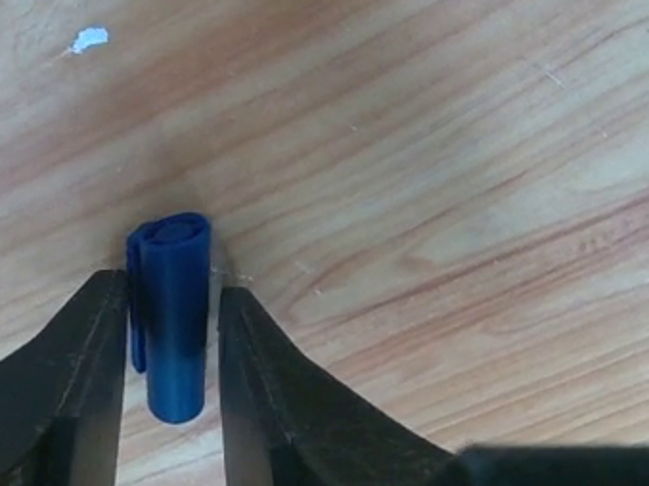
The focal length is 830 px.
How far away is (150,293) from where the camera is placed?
0.440 ft

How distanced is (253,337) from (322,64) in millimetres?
44

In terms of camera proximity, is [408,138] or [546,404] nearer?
[408,138]

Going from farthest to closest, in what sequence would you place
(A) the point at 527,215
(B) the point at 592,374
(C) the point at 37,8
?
(B) the point at 592,374 → (A) the point at 527,215 → (C) the point at 37,8

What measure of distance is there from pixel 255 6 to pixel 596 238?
7.0 centimetres

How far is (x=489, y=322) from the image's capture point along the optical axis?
158 mm

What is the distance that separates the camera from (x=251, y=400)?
9.3 cm

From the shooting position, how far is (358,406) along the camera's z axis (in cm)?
9.1

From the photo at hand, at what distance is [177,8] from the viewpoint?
120 millimetres

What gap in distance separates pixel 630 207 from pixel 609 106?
0.065 ft

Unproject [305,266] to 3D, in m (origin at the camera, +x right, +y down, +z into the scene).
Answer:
(-0.004, 0.004, 0.148)

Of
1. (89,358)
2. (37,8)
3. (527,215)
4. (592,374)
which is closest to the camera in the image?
(89,358)

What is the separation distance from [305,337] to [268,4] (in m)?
0.064

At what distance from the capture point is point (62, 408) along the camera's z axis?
3.25 inches

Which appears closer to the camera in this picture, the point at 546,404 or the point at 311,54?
the point at 311,54

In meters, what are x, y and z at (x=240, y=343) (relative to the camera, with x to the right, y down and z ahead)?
(-0.012, 0.013, 0.111)

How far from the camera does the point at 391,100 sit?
0.132 m

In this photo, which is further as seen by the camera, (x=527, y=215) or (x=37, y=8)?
(x=527, y=215)

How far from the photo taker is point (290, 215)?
0.142m

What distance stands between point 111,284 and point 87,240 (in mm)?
15

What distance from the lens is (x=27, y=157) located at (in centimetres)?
13.1

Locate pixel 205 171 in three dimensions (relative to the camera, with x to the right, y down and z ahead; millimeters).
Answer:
(-20, -12, 136)
